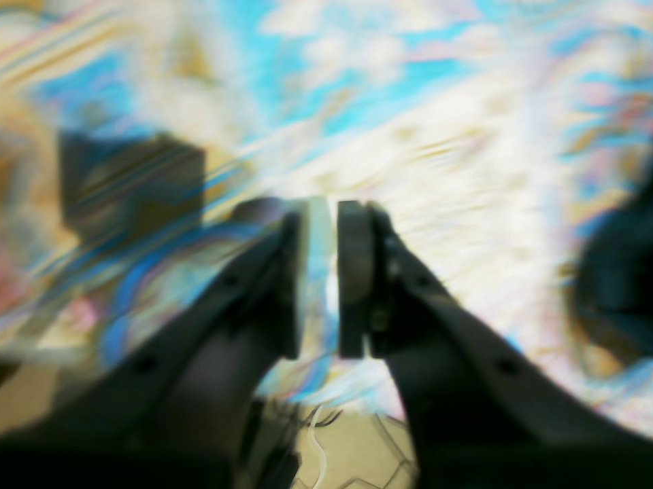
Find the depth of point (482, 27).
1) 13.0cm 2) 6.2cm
1) 13.0cm
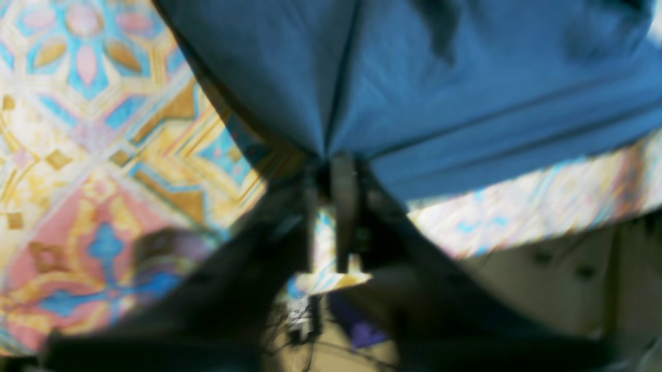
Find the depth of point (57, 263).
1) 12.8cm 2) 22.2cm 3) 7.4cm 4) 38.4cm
1) 12.8cm
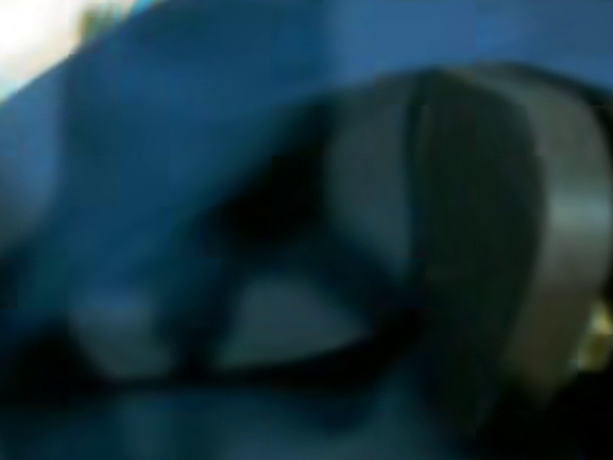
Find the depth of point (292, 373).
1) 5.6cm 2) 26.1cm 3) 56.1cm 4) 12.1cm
4) 12.1cm
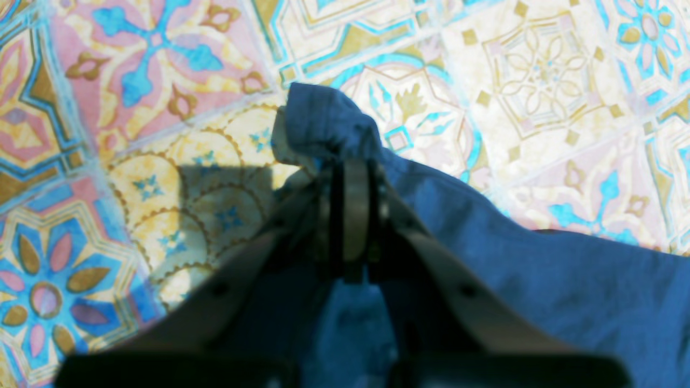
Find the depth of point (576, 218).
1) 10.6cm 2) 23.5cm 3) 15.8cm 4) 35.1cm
3) 15.8cm
